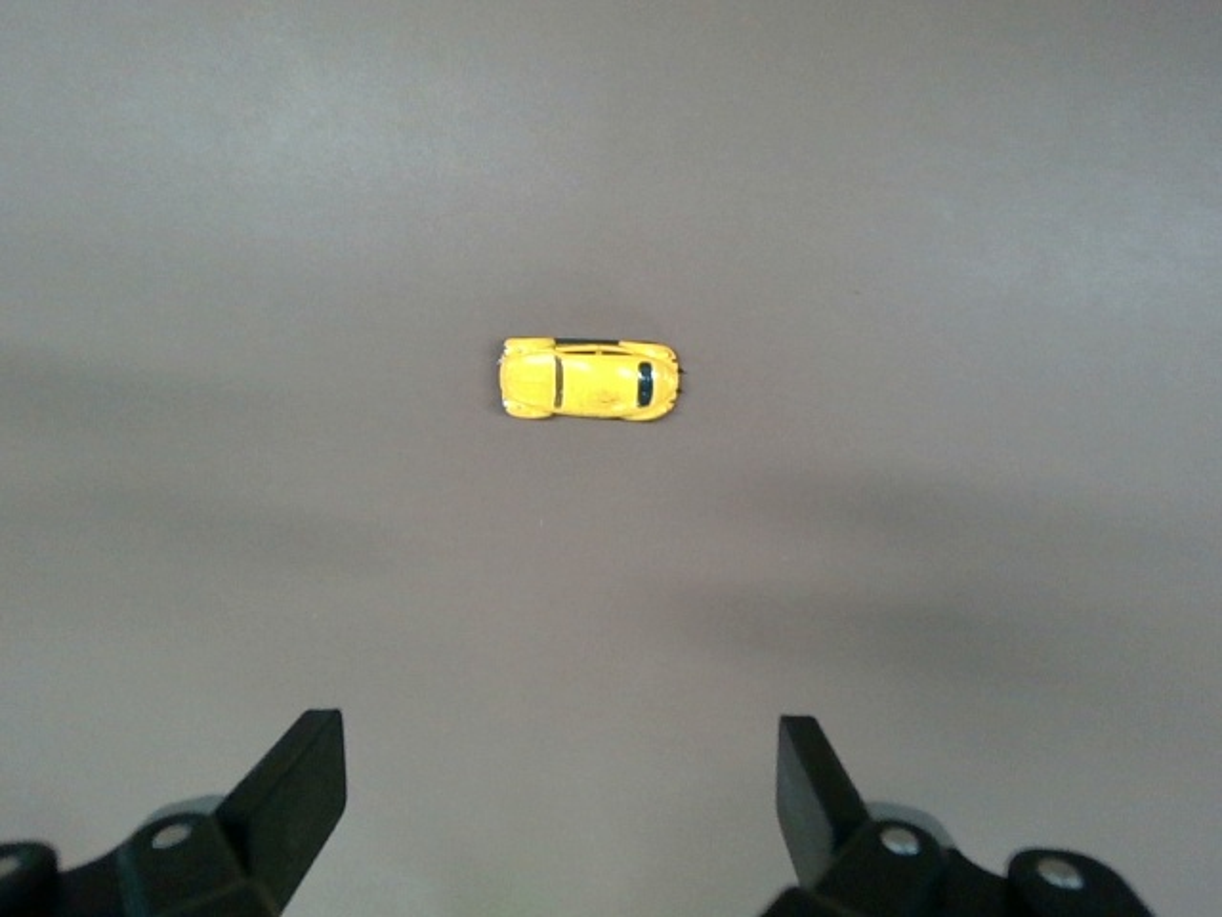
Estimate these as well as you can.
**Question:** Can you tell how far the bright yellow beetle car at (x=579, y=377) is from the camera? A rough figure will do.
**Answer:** ~42cm

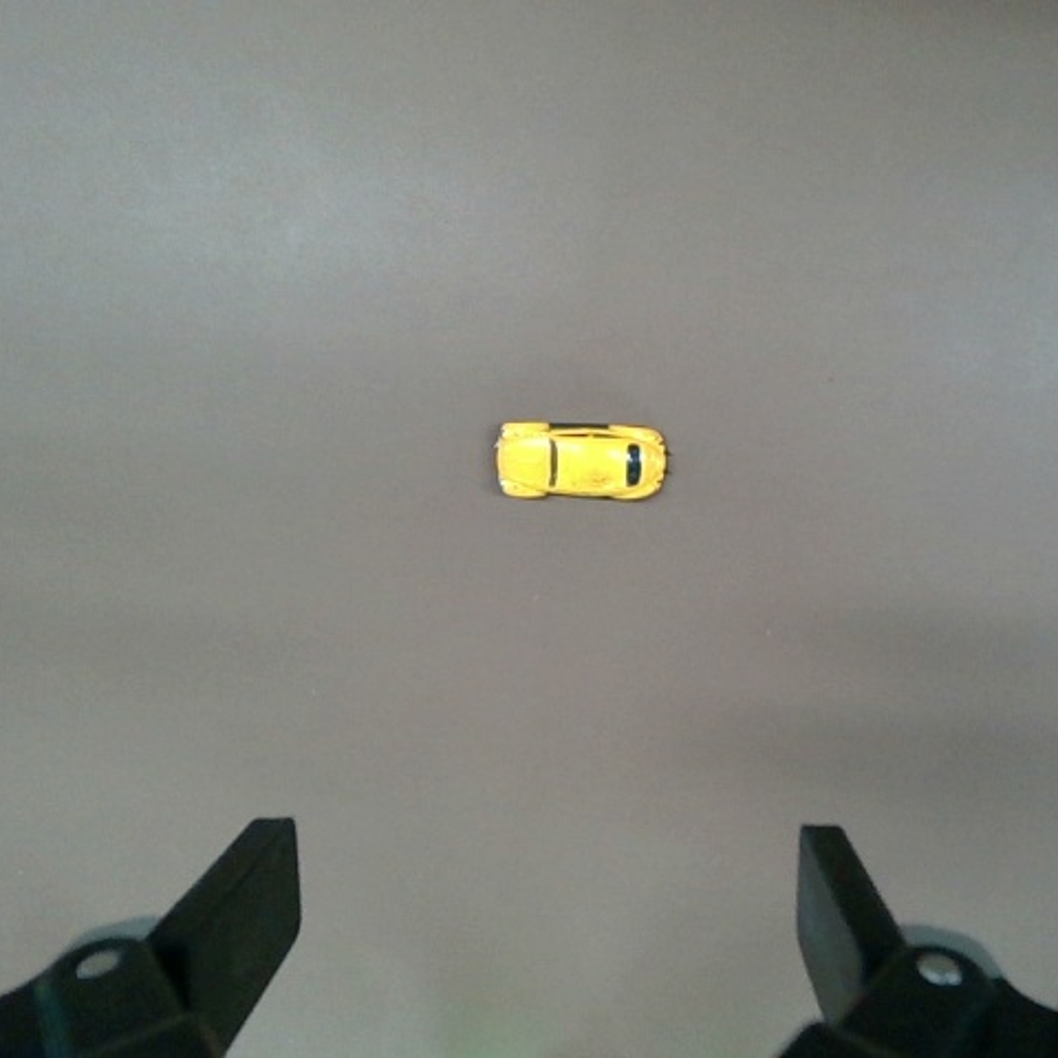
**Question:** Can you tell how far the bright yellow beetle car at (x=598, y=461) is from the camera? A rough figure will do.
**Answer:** ~52cm

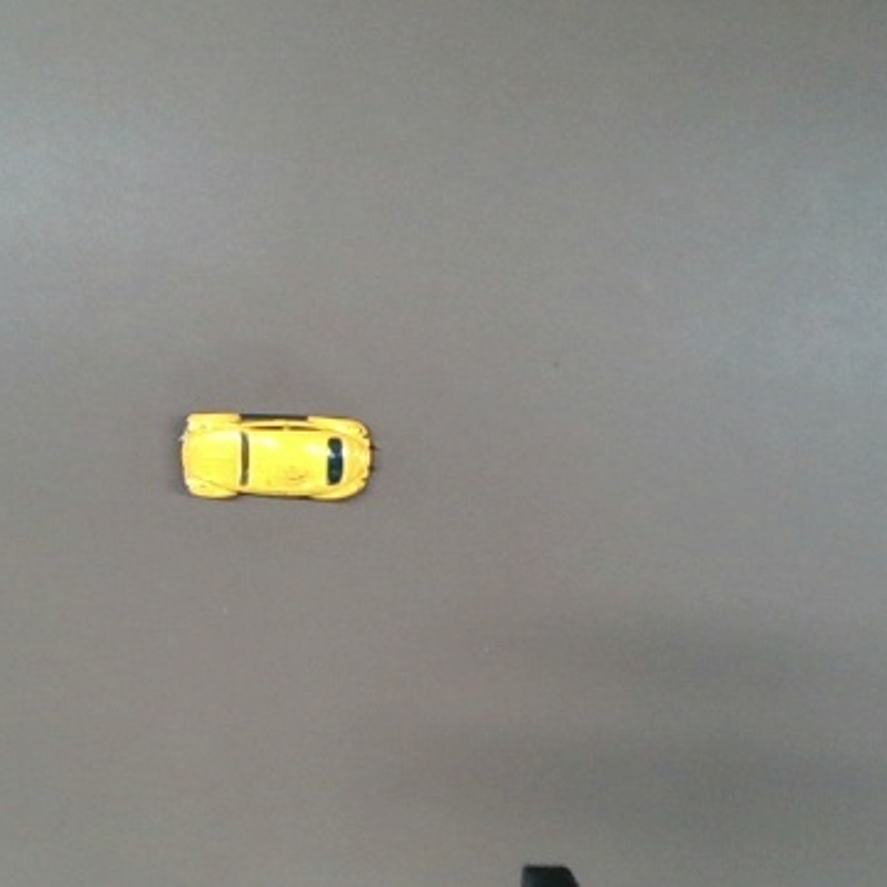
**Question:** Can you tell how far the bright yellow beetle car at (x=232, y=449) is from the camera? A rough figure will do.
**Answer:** ~52cm

